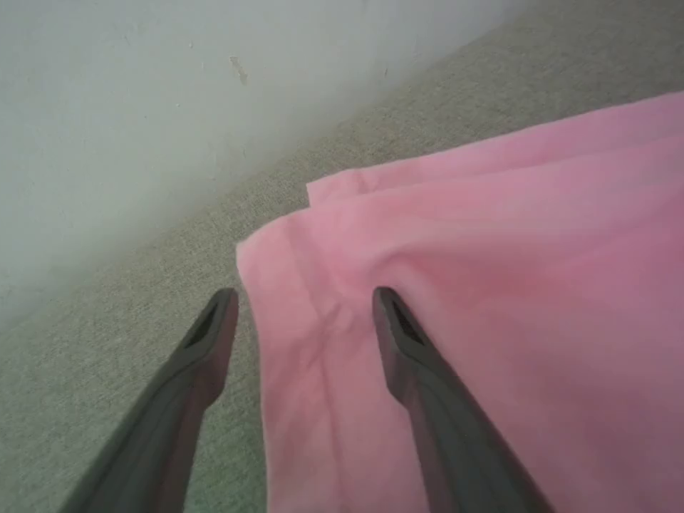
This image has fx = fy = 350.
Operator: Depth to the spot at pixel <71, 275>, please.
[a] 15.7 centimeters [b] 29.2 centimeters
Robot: b
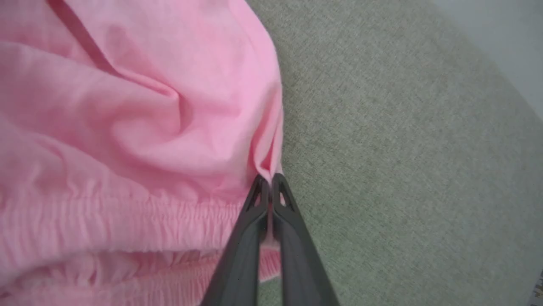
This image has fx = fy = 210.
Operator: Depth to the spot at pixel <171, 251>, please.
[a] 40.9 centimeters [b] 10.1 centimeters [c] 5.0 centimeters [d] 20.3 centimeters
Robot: b
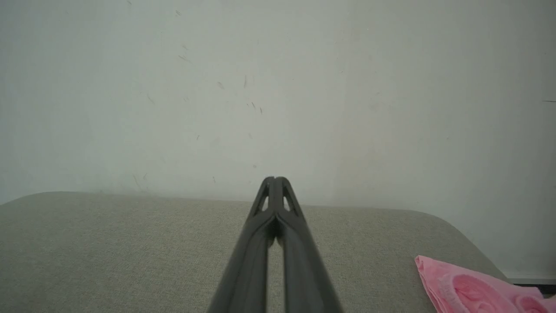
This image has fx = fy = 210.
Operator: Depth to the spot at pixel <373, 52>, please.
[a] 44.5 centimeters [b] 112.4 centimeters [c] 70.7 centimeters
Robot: a
